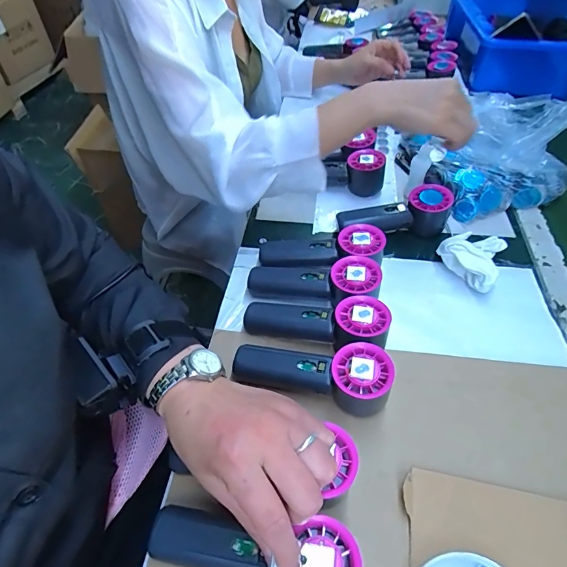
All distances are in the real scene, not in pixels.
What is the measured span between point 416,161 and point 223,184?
11.90 inches

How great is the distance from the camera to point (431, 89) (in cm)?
40.4

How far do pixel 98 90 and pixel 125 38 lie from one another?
151.5 cm

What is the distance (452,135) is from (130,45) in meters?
0.420

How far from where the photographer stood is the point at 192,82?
0.460 metres

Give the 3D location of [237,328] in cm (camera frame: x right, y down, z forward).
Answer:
(-5.4, 5.3, 43.9)

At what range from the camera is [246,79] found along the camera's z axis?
677 mm

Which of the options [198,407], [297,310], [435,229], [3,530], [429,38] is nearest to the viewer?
[3,530]

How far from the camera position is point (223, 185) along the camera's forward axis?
456 millimetres

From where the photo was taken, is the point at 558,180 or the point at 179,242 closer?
the point at 558,180

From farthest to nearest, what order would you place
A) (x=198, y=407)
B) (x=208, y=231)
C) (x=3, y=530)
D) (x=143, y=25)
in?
1. (x=208, y=231)
2. (x=143, y=25)
3. (x=198, y=407)
4. (x=3, y=530)

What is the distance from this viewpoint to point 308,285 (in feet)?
1.449

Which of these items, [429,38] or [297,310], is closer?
[297,310]

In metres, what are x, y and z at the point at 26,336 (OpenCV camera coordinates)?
(-0.144, 0.030, 0.208)

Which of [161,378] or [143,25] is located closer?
[161,378]

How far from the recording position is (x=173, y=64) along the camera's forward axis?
45.7 cm

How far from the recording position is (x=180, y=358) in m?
0.302

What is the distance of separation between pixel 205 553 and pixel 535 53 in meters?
0.985

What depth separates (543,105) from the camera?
585 mm

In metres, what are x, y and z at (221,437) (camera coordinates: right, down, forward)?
(-0.039, 0.098, 0.237)

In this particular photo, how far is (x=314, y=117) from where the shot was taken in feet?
1.366

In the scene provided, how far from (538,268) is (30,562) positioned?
596mm

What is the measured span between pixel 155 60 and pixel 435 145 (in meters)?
0.435
